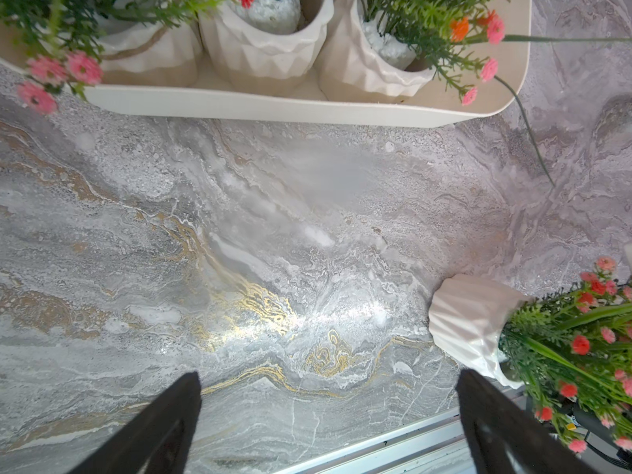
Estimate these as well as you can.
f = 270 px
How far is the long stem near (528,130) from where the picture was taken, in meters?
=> Approximately 0.315 m.
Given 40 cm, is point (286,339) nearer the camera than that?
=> yes
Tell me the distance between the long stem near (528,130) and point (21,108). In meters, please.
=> Approximately 0.487 m.
